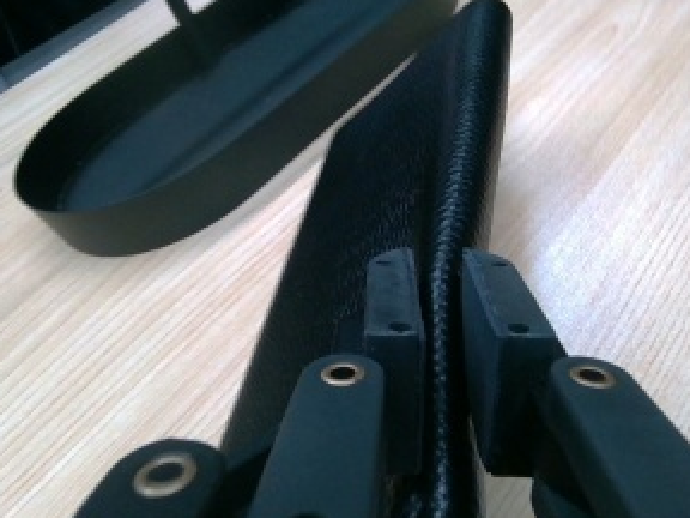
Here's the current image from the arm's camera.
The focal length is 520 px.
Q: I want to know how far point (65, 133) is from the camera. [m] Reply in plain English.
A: That's 0.322 m.
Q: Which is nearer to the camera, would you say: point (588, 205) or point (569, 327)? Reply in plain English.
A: Point (569, 327) is closer.
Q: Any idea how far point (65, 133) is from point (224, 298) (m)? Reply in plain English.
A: About 0.180 m apart.
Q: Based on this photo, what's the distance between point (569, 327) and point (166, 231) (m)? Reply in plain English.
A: The distance is about 0.181 m.
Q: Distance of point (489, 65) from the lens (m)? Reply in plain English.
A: About 0.173 m.
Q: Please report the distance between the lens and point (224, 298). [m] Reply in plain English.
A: About 0.219 m.
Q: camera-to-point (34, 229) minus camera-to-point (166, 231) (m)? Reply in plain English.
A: Roughly 0.056 m farther from the camera.
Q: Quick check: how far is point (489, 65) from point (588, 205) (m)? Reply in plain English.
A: I'd say 0.062 m.
